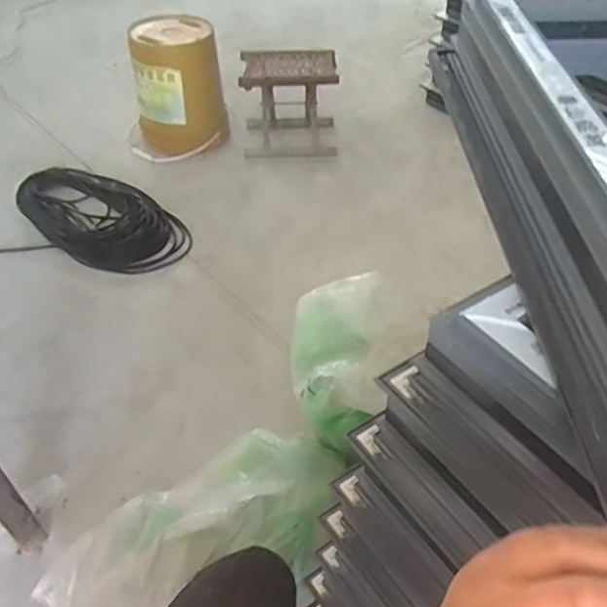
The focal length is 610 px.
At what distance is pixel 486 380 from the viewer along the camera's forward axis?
382mm

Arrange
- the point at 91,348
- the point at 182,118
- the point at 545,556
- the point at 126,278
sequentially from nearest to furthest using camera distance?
1. the point at 545,556
2. the point at 91,348
3. the point at 126,278
4. the point at 182,118

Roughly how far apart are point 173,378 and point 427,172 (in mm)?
1037

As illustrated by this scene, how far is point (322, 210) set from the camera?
1.805 meters

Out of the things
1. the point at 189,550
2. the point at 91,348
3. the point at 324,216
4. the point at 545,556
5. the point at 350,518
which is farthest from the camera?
the point at 324,216

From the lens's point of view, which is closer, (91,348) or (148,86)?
(91,348)

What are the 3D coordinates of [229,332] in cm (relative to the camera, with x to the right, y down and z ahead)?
(-17.7, 7.3, 147.3)

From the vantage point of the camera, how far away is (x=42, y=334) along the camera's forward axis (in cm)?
138.8

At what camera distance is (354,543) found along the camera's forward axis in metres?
0.604

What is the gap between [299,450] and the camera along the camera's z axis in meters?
1.029

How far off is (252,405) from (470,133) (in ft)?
3.131

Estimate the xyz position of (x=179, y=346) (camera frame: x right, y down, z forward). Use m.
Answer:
(-0.290, 0.103, 1.439)

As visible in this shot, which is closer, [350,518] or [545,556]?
[545,556]

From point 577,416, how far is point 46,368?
4.056 feet

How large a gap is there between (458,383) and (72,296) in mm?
1267

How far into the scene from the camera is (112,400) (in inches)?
51.33

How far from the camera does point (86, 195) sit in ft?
5.948

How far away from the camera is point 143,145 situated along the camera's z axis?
2.015m

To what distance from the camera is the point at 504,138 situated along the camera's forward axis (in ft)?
1.624

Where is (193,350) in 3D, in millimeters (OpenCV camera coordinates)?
(-257, 112, 1432)

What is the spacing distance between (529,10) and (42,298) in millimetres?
1244

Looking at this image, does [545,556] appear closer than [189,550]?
Yes

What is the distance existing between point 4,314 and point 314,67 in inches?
46.78
